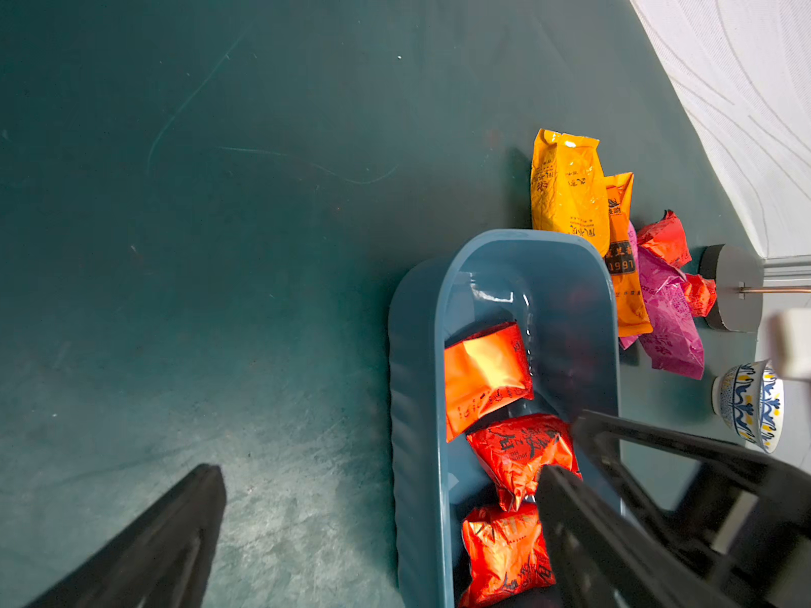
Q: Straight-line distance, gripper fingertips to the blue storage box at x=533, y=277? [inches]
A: 8
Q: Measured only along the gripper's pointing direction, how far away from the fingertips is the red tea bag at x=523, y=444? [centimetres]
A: 10
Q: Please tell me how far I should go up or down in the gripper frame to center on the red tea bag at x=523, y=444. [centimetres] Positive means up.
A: -10
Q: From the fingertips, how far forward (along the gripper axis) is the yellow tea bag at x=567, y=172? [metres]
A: 0.22
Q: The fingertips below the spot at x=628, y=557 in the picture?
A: no
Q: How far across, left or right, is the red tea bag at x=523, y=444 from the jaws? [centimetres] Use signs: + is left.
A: -10
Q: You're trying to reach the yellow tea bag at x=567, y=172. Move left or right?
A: right
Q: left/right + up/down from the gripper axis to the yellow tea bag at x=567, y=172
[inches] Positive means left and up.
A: -6, 2
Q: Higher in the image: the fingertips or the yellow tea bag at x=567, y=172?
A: the yellow tea bag at x=567, y=172
